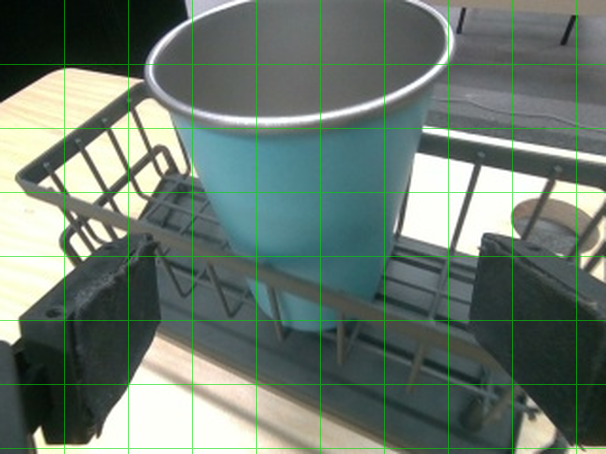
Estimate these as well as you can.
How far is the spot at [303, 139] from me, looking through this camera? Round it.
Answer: Approx. 0.09 m
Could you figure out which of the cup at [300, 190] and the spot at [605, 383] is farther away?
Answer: The cup at [300, 190]
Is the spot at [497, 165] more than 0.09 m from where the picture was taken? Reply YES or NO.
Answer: YES
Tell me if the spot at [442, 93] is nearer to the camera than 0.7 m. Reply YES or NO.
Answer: NO
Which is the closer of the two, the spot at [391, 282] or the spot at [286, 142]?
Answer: The spot at [286, 142]
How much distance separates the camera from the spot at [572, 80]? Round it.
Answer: Approx. 1.52 m
